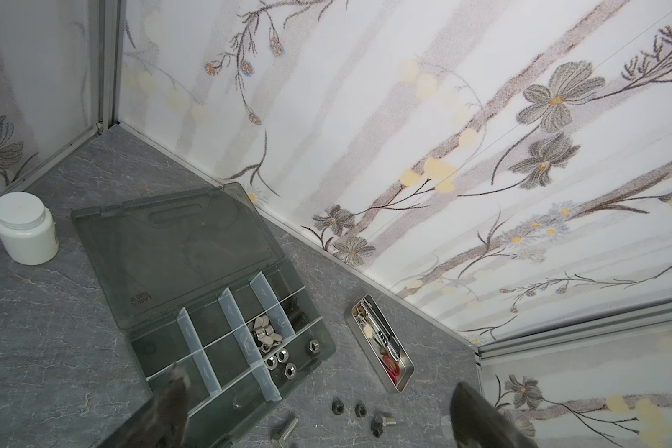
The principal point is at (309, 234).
Q1. How is the silver screw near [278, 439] positioned relative to the gripper's fingertips? Answer with x, y, z in inches, where the camera axes are x right, y down, z forward.
A1. [-2.5, 10.0, 13.7]

Q2. If the gripper's fingertips are the origin and the axes are the camera's (x right, y down, z forward), what are the white bottle's coordinates in inches?
A2. [-13.3, -2.6, 8.8]

